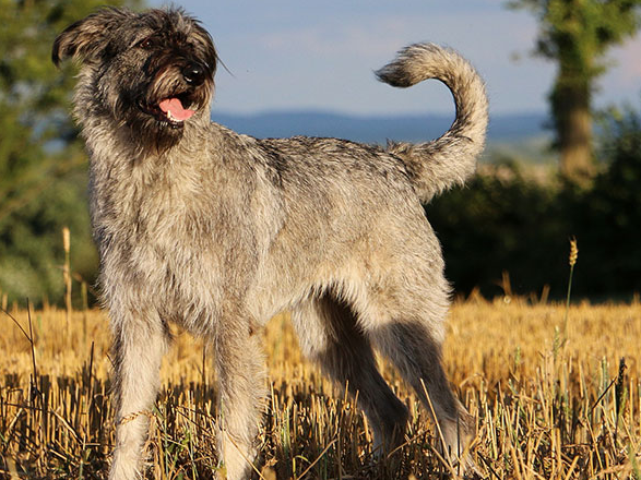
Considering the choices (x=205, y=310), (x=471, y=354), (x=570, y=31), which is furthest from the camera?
(x=570, y=31)

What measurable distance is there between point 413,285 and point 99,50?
2.11 metres

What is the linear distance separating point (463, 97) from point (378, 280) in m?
1.41

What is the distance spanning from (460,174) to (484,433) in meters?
1.65

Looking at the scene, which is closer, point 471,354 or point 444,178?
point 444,178

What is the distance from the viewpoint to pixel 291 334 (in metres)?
8.38

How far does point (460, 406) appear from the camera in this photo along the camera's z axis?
204 inches

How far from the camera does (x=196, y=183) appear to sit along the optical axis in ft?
14.7

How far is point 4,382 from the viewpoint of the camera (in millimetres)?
6068

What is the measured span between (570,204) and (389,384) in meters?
14.1

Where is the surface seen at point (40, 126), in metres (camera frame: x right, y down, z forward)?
(-9.76, -3.99, 33.23)

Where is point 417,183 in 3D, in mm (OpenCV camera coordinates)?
(597, -345, 5746)

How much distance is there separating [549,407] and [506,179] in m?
17.9

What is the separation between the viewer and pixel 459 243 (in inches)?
851

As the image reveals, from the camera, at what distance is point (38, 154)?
3266cm

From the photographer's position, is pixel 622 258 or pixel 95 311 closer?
pixel 95 311

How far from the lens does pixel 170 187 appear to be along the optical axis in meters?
4.43

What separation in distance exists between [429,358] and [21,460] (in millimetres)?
2284

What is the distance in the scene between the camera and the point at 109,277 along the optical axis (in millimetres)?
4528

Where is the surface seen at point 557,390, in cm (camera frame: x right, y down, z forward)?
(143, 90, 560)

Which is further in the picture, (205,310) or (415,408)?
(415,408)

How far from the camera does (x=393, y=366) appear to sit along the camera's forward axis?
17.5 ft

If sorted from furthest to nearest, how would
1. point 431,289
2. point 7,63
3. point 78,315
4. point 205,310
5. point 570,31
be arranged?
point 7,63
point 570,31
point 78,315
point 431,289
point 205,310
